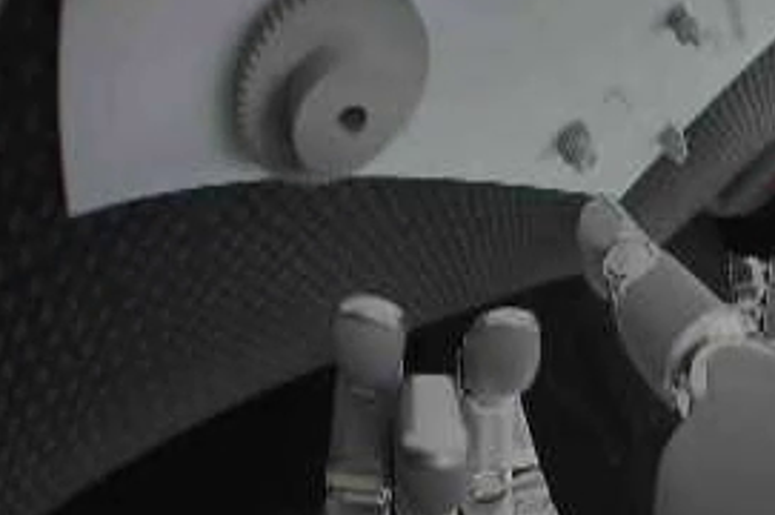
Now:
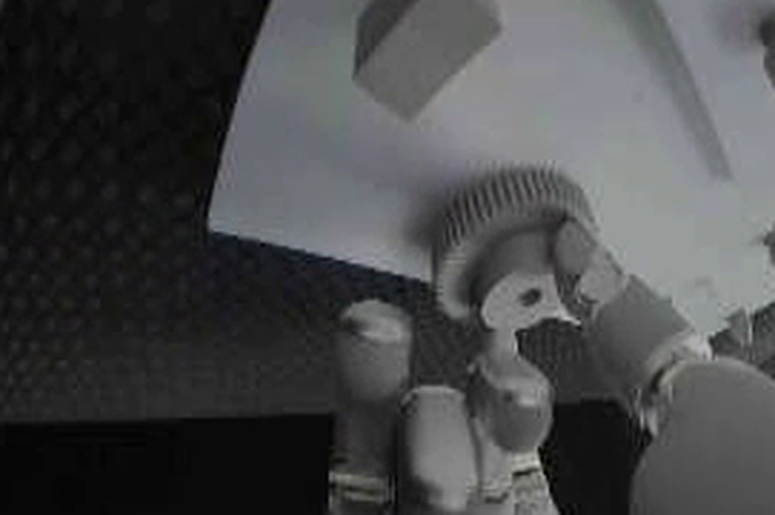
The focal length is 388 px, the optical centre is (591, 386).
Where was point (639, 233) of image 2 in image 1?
[513, 36]
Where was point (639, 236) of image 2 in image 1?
[514, 41]
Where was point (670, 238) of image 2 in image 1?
[554, 37]
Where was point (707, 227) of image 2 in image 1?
[593, 13]
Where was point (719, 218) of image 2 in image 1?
out of view
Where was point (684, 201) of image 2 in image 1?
out of view
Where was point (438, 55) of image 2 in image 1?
moved
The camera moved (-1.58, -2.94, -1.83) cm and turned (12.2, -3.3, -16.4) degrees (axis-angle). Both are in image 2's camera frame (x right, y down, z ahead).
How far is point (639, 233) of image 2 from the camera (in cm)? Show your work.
Same point in image 1: (513, 36)
Lens distortion: too large to triangulate
Estimated depth ≈ 16.7 cm
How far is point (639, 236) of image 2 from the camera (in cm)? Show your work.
Same point in image 1: (514, 41)
Lens distortion: too large to triangulate
Estimated depth ≈ 16.9 cm
